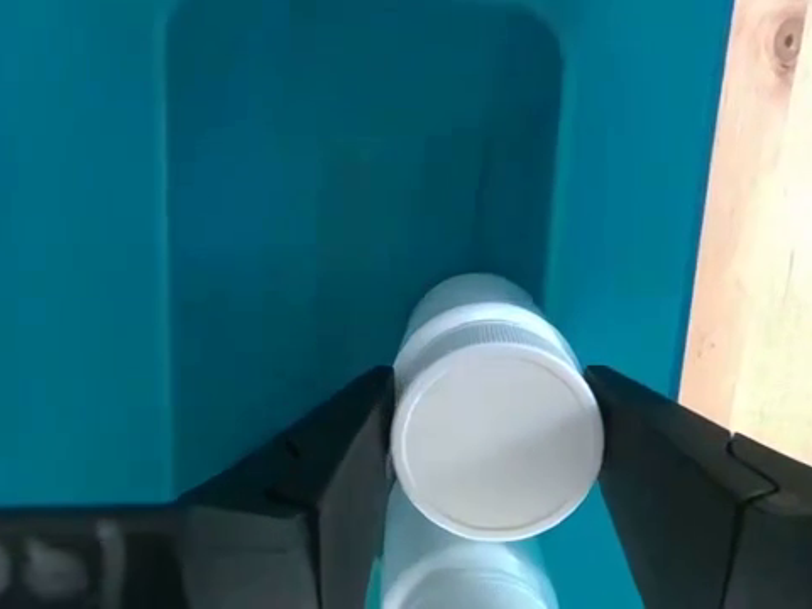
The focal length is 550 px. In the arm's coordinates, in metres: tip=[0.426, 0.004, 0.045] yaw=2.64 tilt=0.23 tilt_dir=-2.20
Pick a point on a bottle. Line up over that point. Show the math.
Bottle: pixel (496, 425)
Going straight down, the gripper lands at: (501, 396)
Gap right in the image ≈ -0.002 m
Gap up in the image ≈ 0.000 m
Image right, in the arm's axes = (cos(yaw), sin(yaw)) = (cos(2.64), sin(2.64)) = (-0.877, 0.481)
Image up, in the arm's axes = (-sin(yaw), cos(yaw)) = (-0.481, -0.877)
Move = gap right · image right + gap up · image up = -0.002 · (-0.877, 0.481) + 0.000 · (-0.481, -0.877) = (0.002, -0.001) m
Goal = tip + move = (0.426, 0.004) + (0.002, -0.001) = (0.428, 0.003) m
Length of the move = √(0.002² + (-0.001)²) = 0.002 m
Already lined up (within 0.02 m)? 0.002 < 0.02, so yes
